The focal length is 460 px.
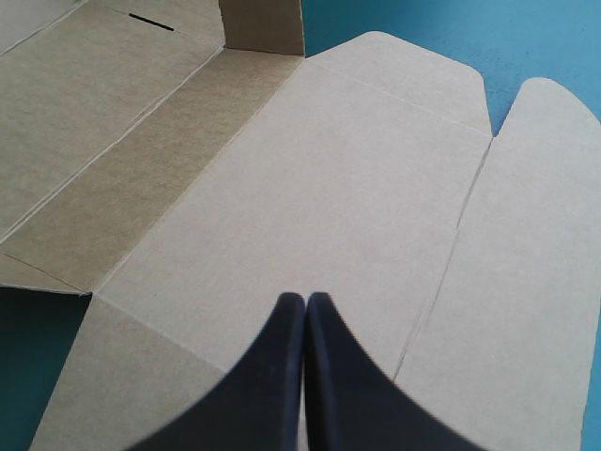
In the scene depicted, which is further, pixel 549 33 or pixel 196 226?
pixel 549 33

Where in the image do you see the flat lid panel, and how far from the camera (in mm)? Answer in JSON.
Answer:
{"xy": [357, 188], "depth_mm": 359}

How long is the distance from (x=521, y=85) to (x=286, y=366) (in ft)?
1.46

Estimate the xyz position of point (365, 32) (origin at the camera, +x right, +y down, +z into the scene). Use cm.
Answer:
(7.1, -18.2, 49.6)

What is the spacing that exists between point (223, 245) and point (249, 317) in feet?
0.18

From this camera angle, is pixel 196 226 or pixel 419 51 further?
pixel 419 51

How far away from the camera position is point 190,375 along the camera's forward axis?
26.7cm

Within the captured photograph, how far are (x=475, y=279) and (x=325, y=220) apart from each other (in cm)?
11.0

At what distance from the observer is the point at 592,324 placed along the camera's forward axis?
0.977 feet

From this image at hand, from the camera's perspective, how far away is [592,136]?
405mm

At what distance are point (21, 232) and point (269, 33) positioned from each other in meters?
0.27

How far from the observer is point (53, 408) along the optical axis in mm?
254

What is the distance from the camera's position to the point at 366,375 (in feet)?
0.27

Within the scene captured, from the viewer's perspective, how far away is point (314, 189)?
1.169 ft

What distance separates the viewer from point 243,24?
0.45 m

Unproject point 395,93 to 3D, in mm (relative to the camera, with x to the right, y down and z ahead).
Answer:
(90, -103, 435)

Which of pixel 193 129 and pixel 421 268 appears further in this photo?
pixel 193 129

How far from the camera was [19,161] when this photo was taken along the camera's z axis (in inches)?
14.14
